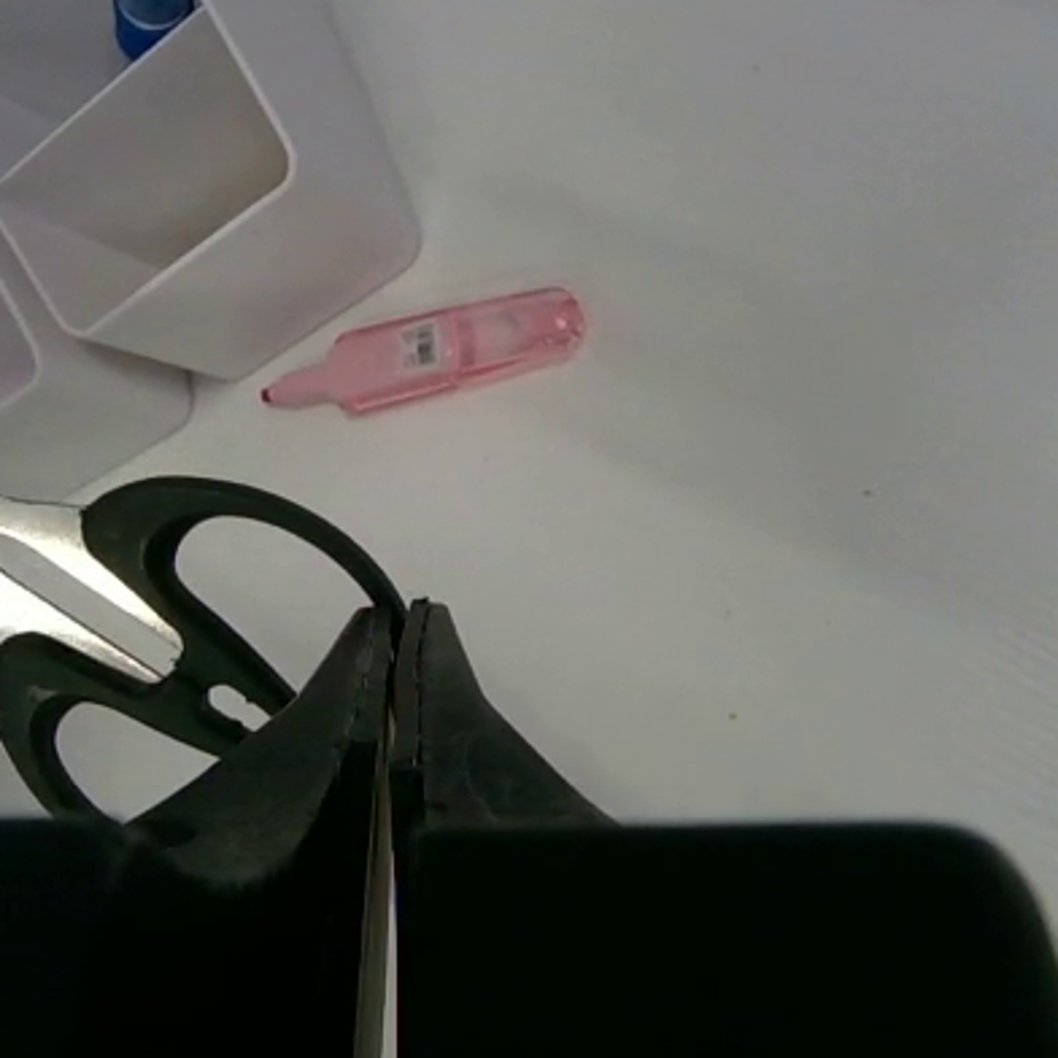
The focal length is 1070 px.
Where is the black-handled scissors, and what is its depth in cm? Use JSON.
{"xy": [117, 543], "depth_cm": 14.7}
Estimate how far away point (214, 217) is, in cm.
36.4
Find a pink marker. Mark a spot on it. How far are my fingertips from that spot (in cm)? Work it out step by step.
Where the fingertips would meet: pixel (404, 629), depth: about 14.9 cm
Pink marker: pixel (403, 360), depth: about 33.2 cm
Ahead = object depth - fingertip depth = 33.2 - 14.9 = 18.3 cm
Right of the fingertips: about -0.7 cm
Down from the fingertips: about -6.0 cm
Total distance = sqrt(ahead^2 + right^2 + down^2) = sqrt(18.3^2 + (-0.7)^2 + (-6.0)^2) = 19.3 cm
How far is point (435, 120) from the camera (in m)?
0.35
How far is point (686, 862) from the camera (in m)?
0.03
